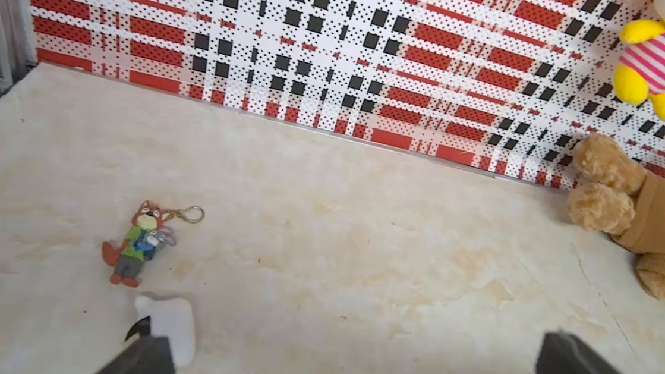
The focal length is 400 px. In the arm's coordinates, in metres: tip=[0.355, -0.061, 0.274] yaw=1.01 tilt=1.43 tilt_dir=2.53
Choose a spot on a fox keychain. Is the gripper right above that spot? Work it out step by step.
Fox keychain: at (147, 238)
Going straight down, the gripper lands: below the picture
Error right in the picture ≈ -0.118 m
Error up in the picture ≈ 0.195 m
Picture right, in the arm's axes = (cos(yaw), sin(yaw)) = (cos(1.01), sin(1.01)) = (0.532, 0.847)
Picture up, in the arm's axes = (-sin(yaw), cos(yaw)) = (-0.847, 0.532)
Move = error right × picture right + error up × picture up = -0.118 × (0.532, 0.847) + 0.195 × (-0.847, 0.532) = (-0.228, 0.004) m
Goal = tip + move = (0.355, -0.061) + (-0.228, 0.004) = (0.127, -0.057) m
Length of the move = √((-0.228)² + 0.004²) = 0.228 m
Lined up (within 0.02 m)? 0.228 ≥ 0.02, so no
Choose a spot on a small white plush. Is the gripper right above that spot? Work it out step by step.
Small white plush: at (163, 315)
Going straight down, the gripper lands: below the picture
Error right in the picture ≈ -0.080 m
Error up in the picture ≈ 0.129 m
Picture right, in the arm's axes = (cos(yaw), sin(yaw)) = (cos(1.01), sin(1.01)) = (0.532, 0.847)
Picture up, in the arm's axes = (-sin(yaw), cos(yaw)) = (-0.847, 0.532)
Move = error right × picture right + error up × picture up = -0.080 × (0.532, 0.847) + 0.129 × (-0.847, 0.532) = (-0.152, 0.001) m
Goal = tip + move = (0.355, -0.061) + (-0.152, 0.001) = (0.203, -0.060) m
Length of the move = √((-0.152)² + 0.001²) = 0.152 m
Lined up (within 0.02 m)? 0.152 ≥ 0.02, so no
